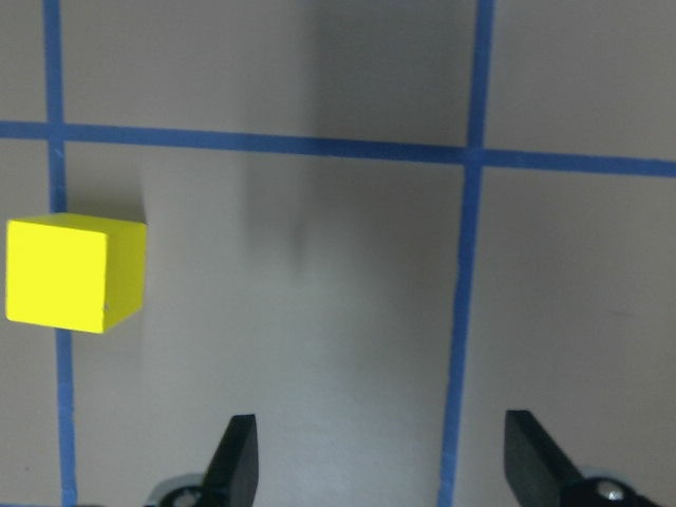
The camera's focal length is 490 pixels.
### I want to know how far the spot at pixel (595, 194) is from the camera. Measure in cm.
I'd estimate 28 centimetres.

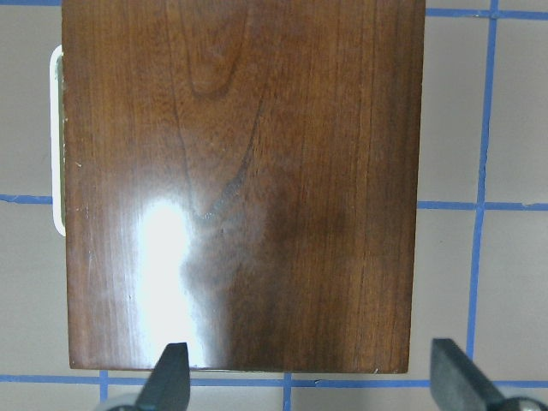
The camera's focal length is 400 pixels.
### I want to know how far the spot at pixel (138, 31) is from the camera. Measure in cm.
I'd estimate 28 centimetres.

